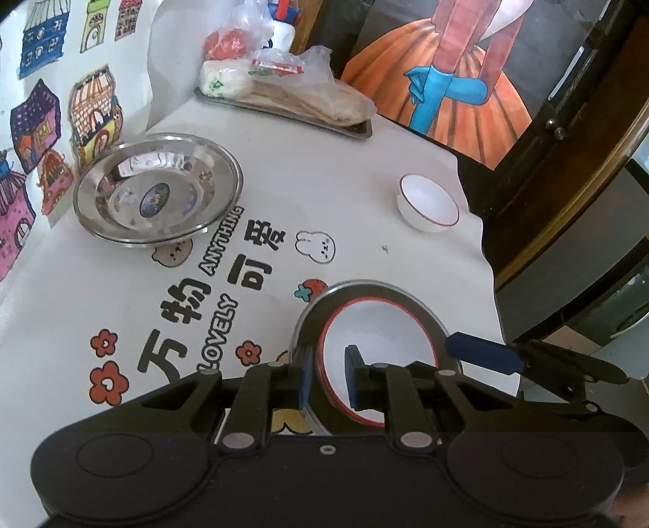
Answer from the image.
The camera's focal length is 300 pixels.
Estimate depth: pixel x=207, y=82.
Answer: Depth: 36.3 centimeters.
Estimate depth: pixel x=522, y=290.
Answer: Depth: 86.9 centimeters.
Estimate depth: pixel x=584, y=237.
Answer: Depth: 64.5 centimeters.
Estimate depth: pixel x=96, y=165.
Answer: Depth: 21.7 centimeters.
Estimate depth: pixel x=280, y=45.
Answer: Depth: 41.8 centimeters.
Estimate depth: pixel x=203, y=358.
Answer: Depth: 19.6 centimeters.
